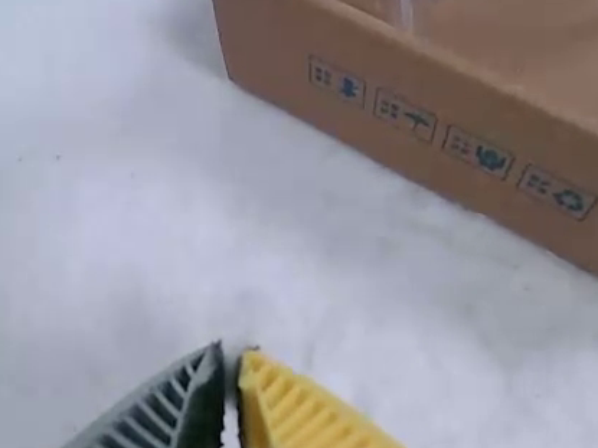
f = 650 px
Question: What is the depth value of the point at [143, 255]? Use a full sentence.
Answer: The point at [143, 255] has a depth from the camera of 0.185 metres.

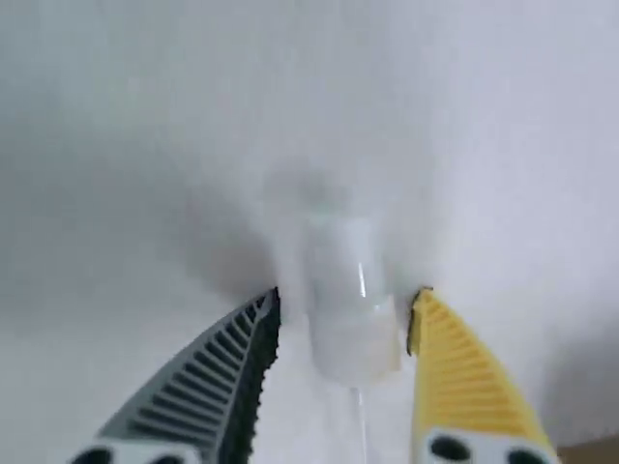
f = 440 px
Question: What is the depth value of the point at [188, 420]? Use a full sentence.
Answer: The point at [188, 420] has a depth from the camera of 0.085 metres.

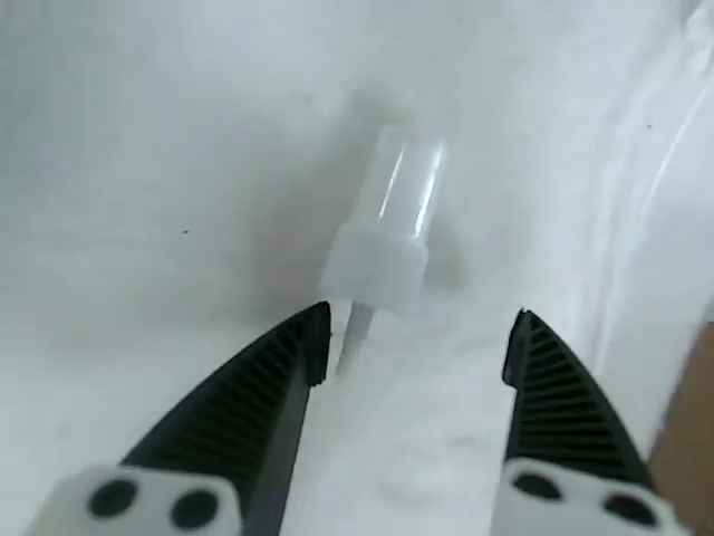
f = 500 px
Question: What is the depth value of the point at [31, 273]? Use a full sentence.
Answer: The point at [31, 273] has a depth from the camera of 0.122 metres.

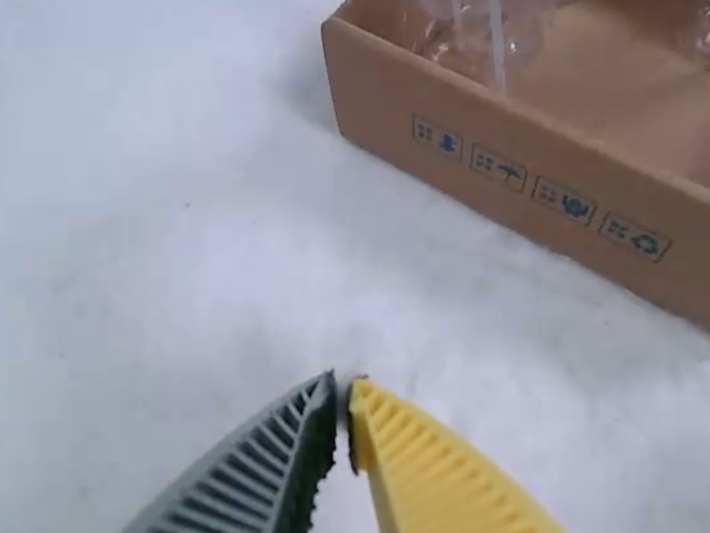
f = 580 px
Question: What is the depth value of the point at [205, 525]? Use a full sentence.
Answer: The point at [205, 525] has a depth from the camera of 0.083 metres.

